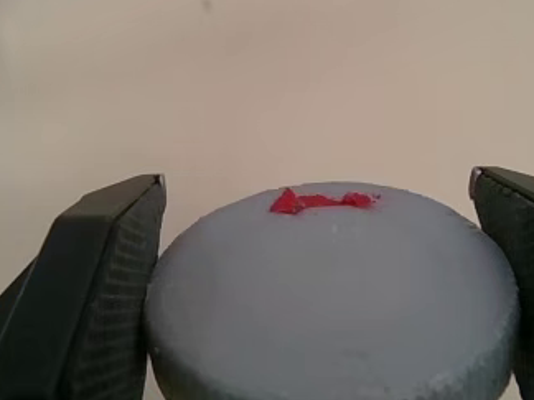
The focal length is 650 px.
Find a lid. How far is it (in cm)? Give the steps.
Location: (332, 318)
Edge pixels: (147, 326), (516, 326)
Size in pixels = 516 - 147 = 369 px
Physical size ≈ 4.3 cm
Depth = focal length × physical size / size in pixels = 650 × 4.3 / 369 = 7.6 cm
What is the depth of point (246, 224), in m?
0.091
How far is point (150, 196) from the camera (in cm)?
9.1
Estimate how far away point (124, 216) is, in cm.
7.9
